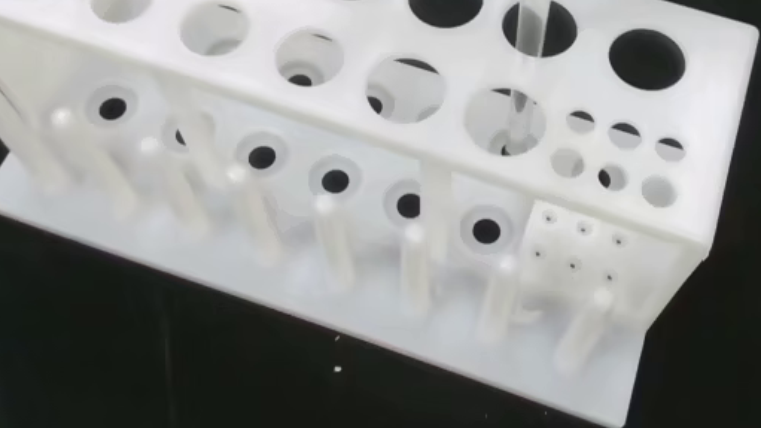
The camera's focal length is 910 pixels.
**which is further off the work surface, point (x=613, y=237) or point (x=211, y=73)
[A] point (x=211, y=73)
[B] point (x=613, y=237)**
[A] point (x=211, y=73)

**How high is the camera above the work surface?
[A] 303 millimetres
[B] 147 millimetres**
[A] 303 millimetres

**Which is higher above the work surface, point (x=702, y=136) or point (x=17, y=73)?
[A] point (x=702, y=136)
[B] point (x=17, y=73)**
[A] point (x=702, y=136)

